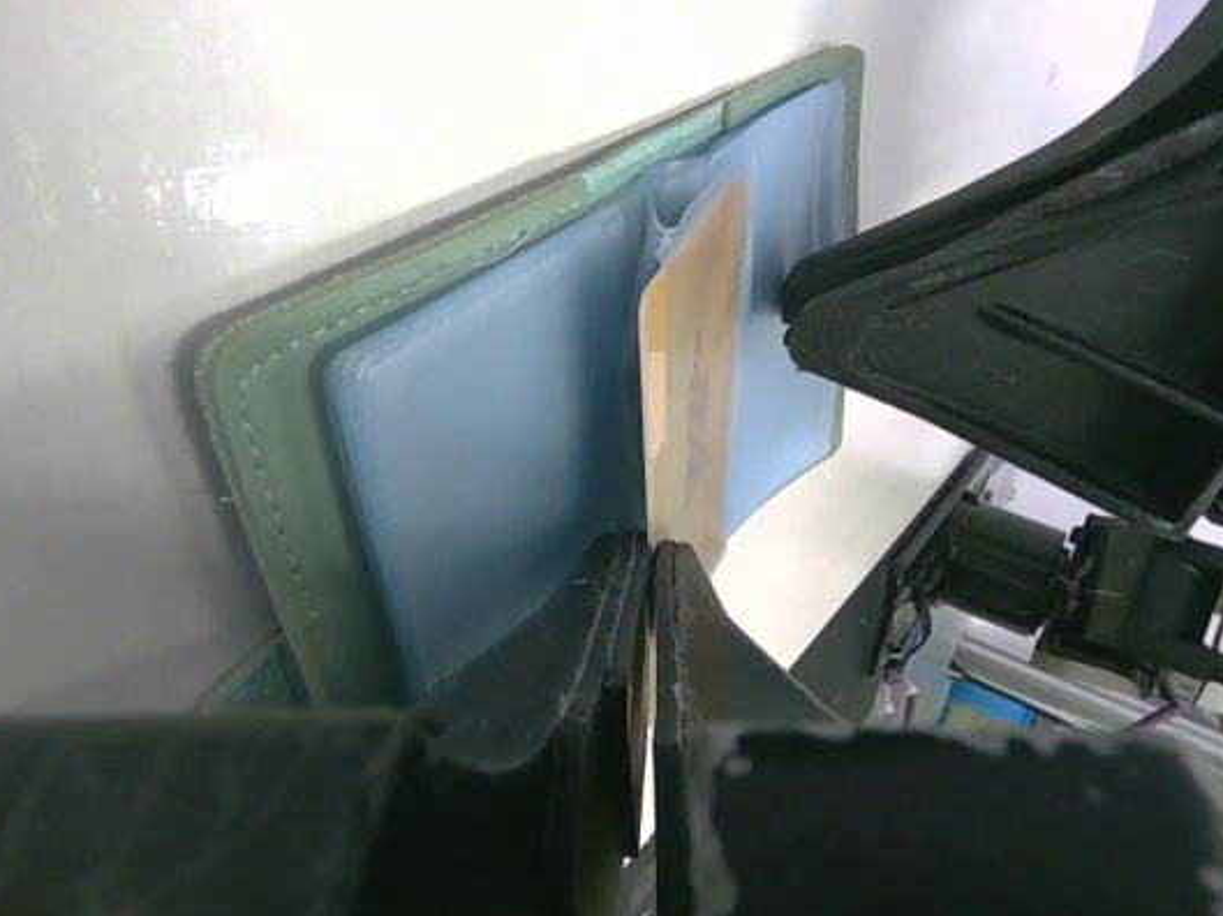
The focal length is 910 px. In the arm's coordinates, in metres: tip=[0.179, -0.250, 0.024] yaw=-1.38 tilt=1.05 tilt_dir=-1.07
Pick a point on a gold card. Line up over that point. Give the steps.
Gold card: pixel (694, 350)
Where the gripper would land: (596, 514)
Gap right in the picture ≈ 0.023 m
Gap up in the picture ≈ 0.023 m
Picture right, in the arm's axes = (cos(yaw), sin(yaw)) = (cos(-1.38), sin(-1.38)) = (0.190, -0.982)
Picture up, in the arm's axes = (-sin(yaw), cos(yaw)) = (0.982, 0.190)
Move = gap right × picture right + gap up × picture up = 0.023 × (0.190, -0.982) + 0.023 × (0.982, 0.190) = (0.027, -0.018) m
Goal = tip + move = (0.179, -0.250) + (0.027, -0.018) = (0.206, -0.268) m
Length of the move = √(0.027² + (-0.018)²) = 0.032 m
Lined up before moving (within 0.02 m)? 0.032 ≥ 0.02, so no
